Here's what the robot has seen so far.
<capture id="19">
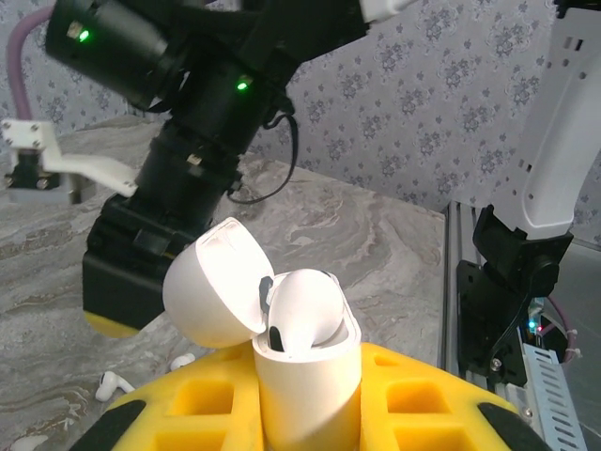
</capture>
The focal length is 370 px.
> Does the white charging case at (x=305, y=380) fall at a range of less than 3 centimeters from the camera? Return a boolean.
false
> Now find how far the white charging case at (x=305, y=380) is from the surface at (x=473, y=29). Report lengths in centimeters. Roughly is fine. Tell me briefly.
Around 69 centimeters, point to point.
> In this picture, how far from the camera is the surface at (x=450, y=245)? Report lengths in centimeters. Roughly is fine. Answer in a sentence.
The surface at (x=450, y=245) sits about 60 centimeters away.
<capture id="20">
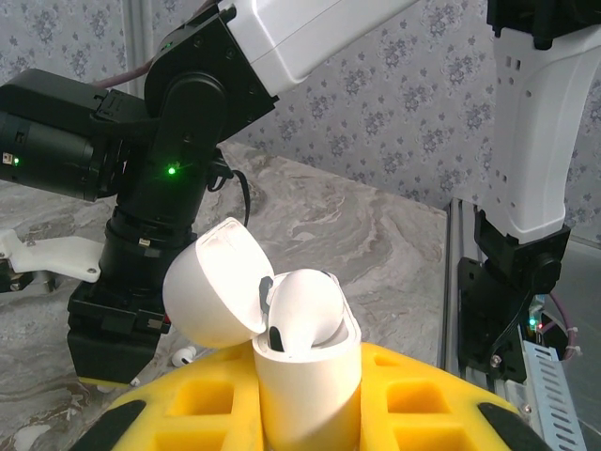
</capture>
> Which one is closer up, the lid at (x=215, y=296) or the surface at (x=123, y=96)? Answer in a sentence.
The closer one is the lid at (x=215, y=296).
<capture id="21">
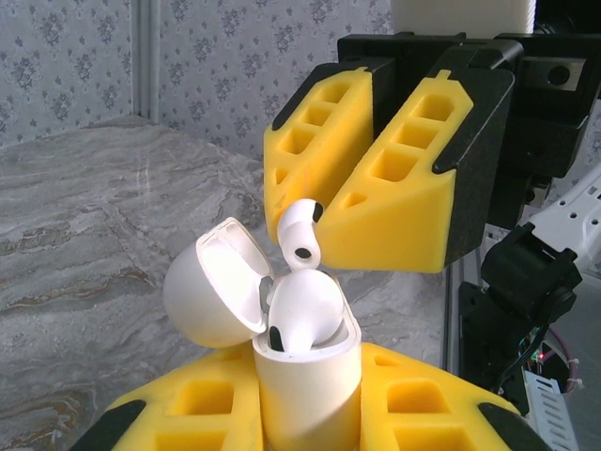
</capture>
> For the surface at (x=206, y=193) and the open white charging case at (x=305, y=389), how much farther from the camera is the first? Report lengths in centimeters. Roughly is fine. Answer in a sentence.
That's about 54 centimeters.
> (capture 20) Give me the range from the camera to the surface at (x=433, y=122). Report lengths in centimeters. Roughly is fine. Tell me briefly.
68 centimeters or so.
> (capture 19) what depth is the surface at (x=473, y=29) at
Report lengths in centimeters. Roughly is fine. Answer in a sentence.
The surface at (x=473, y=29) sits about 60 centimeters away.
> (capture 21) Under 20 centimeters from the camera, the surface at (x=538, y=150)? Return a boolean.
true
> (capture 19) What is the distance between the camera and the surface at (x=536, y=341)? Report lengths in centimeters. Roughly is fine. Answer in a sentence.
I'd say 45 centimeters.
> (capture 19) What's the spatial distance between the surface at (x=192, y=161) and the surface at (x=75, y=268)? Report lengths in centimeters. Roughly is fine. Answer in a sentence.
That's roughly 28 centimeters.
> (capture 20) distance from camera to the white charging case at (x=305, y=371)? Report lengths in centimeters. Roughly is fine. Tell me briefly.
Around 6 centimeters.
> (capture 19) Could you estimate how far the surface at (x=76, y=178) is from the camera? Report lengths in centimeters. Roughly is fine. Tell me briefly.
Approximately 23 centimeters.
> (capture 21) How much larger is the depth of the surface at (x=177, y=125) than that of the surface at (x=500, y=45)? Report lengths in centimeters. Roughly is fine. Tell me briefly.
75 centimeters behind.
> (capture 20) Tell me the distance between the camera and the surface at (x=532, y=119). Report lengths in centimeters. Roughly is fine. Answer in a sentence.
The camera is 29 centimeters from the surface at (x=532, y=119).
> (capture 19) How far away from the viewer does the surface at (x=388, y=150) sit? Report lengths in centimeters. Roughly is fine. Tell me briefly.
Somewhere near 73 centimeters.
